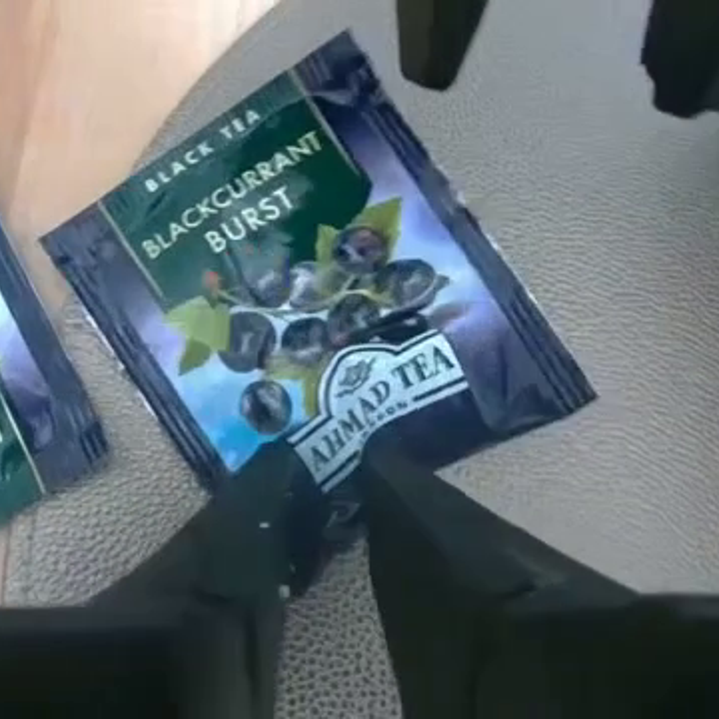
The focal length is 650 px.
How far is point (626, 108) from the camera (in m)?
0.13
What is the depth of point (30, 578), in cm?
9.0
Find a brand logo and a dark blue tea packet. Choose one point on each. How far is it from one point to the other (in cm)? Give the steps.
Brand logo: pixel (324, 456), depth ≈ 10.0 cm
Dark blue tea packet: pixel (312, 300), depth ≈ 10.7 cm
Gap in the image plane ≈ 2.5 cm
Depth gap = 10.7 - 10.0 = 0.7 cm
Straight-line distance = sqrt(gap in the image plane^2 + depth gap^2) = sqrt(2.5^2 + 0.7^2) = 2.6 cm
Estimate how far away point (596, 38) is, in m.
0.13
